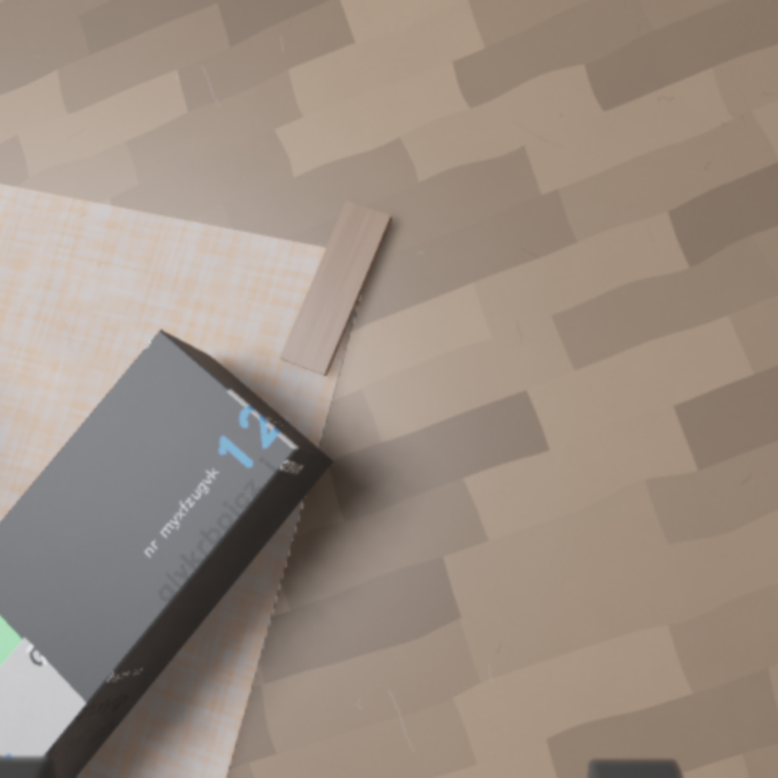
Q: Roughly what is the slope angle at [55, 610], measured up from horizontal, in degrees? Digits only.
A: 0
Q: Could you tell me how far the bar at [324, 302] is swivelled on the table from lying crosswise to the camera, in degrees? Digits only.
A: 67
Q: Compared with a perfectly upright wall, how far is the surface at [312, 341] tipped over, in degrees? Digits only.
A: 90
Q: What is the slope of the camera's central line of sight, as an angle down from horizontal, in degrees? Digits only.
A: 73
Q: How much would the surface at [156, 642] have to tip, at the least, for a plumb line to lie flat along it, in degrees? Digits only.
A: 0
